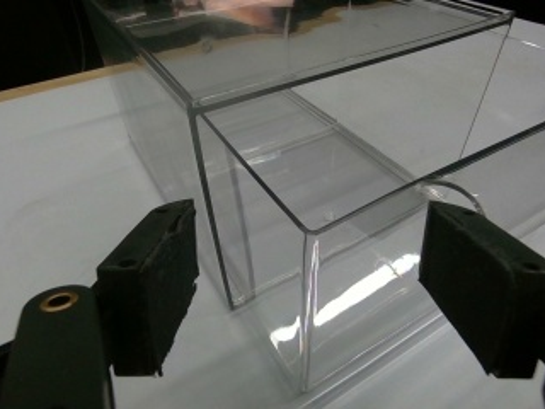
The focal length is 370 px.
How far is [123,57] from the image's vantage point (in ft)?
0.604

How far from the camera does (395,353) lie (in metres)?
0.167

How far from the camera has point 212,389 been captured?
0.158 m

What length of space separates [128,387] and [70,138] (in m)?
0.228

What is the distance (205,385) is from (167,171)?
10.7cm

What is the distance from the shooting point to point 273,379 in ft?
0.526

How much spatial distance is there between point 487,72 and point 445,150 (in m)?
0.053

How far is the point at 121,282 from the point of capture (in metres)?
0.067

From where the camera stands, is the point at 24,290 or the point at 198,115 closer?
the point at 198,115

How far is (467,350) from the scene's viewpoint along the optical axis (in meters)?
0.168

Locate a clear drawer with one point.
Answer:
(389,256)

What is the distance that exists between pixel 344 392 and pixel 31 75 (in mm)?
1801

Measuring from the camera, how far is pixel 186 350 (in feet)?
0.561

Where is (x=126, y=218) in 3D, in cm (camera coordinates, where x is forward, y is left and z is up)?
(23.6, 9.3, -0.9)

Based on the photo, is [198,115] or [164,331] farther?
[198,115]

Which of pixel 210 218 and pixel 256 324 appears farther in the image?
pixel 256 324

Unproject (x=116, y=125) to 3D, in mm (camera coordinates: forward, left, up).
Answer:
(322, 137, 69)

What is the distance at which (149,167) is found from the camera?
0.835ft
